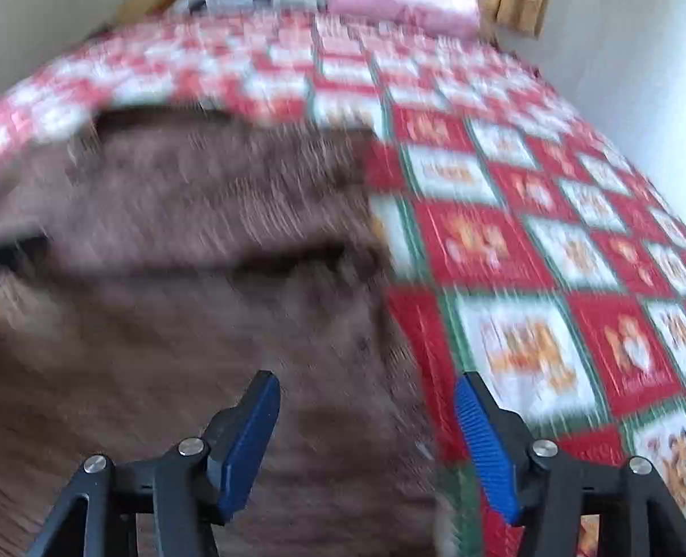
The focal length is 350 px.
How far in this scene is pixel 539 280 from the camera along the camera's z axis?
207 mm

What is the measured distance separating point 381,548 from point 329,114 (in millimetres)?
366

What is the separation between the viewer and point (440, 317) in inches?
6.86

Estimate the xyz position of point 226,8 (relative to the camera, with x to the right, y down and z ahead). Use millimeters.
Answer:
(-458, -1016, 977)

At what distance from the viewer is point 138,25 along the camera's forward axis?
36.22 inches

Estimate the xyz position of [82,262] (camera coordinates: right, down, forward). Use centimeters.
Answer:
(-16.4, -1.1, 17.7)

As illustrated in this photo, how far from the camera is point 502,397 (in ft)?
0.47

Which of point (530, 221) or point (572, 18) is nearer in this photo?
point (530, 221)

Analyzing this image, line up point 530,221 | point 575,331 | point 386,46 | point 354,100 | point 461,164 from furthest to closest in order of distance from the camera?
1. point 386,46
2. point 354,100
3. point 461,164
4. point 530,221
5. point 575,331

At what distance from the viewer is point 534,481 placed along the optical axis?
0.06 m

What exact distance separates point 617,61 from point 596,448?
205.3 centimetres

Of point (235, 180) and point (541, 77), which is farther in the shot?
point (541, 77)

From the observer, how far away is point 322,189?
22.5 cm

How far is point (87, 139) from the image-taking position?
0.877 ft

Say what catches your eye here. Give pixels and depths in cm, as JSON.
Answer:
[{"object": "pink pillow", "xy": [408, 0], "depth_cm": 92.4}]

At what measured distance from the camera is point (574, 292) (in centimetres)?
20.3

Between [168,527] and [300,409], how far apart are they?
0.277ft

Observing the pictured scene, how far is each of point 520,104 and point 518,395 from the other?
1.946 feet
